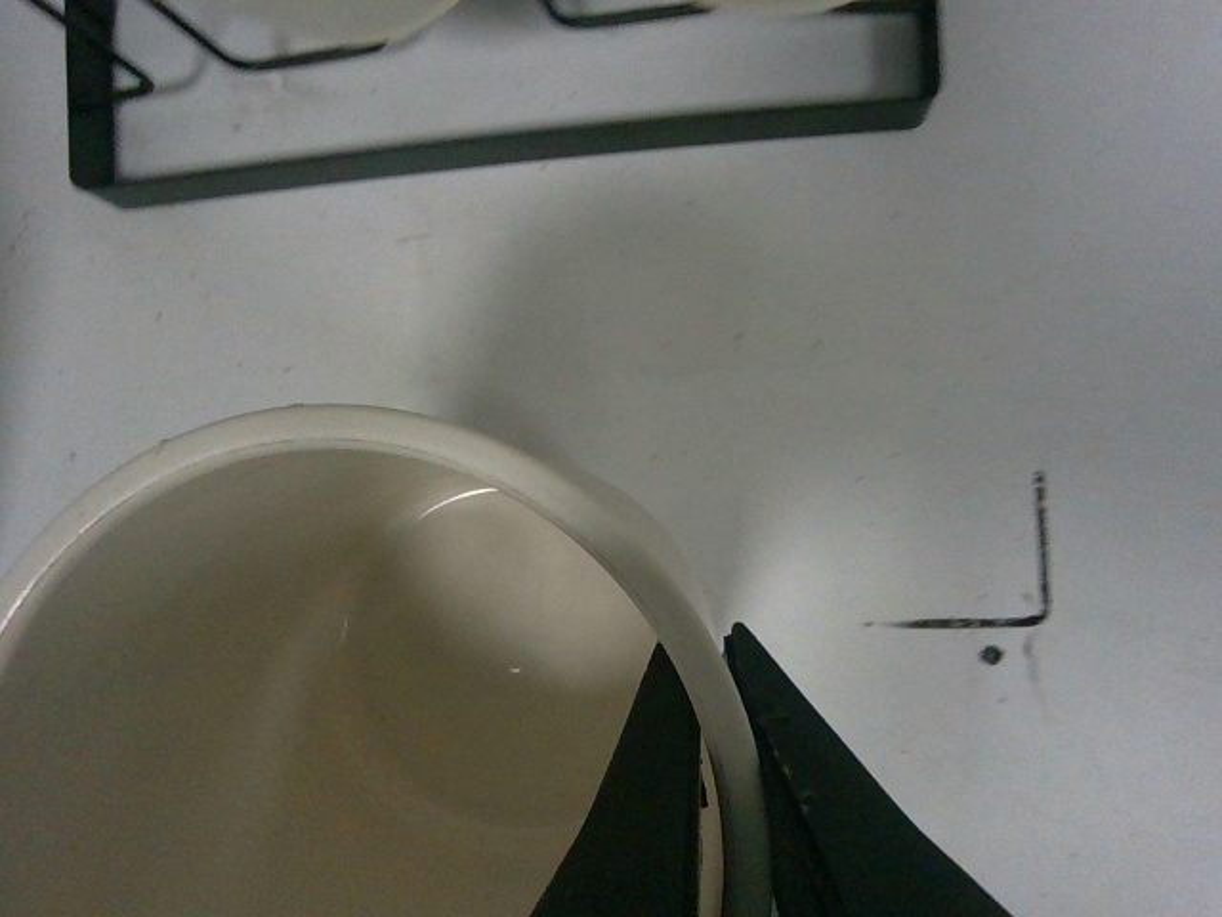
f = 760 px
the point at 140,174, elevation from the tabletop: 0 inches
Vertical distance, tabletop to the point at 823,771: 5 inches
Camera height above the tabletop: 8 inches
